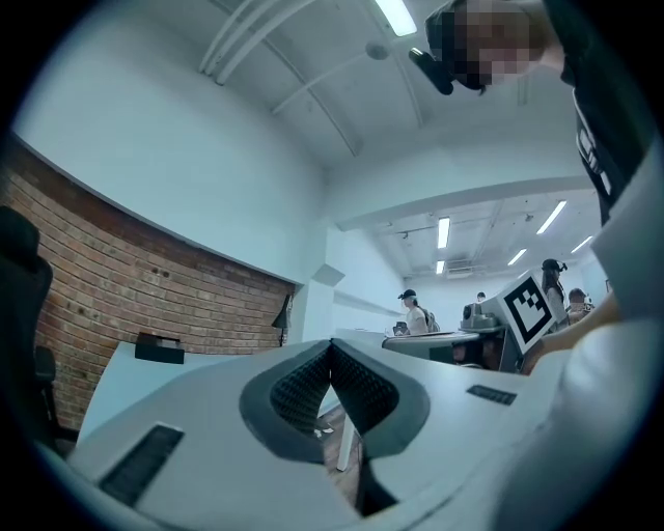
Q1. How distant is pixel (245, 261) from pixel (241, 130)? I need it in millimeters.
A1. ~1090 millimeters

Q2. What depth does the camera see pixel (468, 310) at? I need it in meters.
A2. ~0.165 meters

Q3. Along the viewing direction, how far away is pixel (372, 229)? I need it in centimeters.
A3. ~327.7 centimeters

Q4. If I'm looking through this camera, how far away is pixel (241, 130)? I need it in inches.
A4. ~36.8 inches

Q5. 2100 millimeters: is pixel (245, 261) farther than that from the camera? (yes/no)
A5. no

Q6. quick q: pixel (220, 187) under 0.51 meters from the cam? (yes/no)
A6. no

